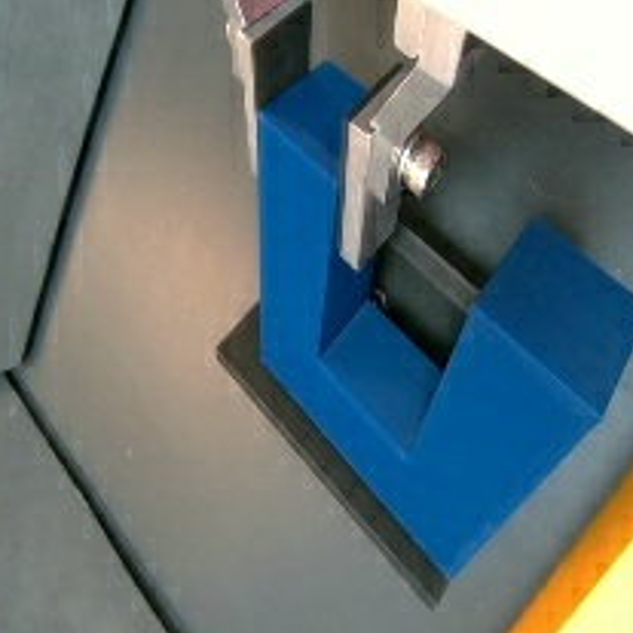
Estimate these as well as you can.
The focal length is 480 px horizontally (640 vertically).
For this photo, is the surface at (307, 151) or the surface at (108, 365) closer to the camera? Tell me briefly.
The surface at (307, 151) is closer.

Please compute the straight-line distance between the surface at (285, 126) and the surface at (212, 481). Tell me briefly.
It's about 18.4 cm.

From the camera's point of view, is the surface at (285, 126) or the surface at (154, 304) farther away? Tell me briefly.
The surface at (154, 304), by depth.

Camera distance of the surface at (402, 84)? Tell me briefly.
Around 11.2 cm.

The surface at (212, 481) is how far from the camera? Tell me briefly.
Looks like 27.0 cm.

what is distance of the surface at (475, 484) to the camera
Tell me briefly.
It's about 13.6 cm away.

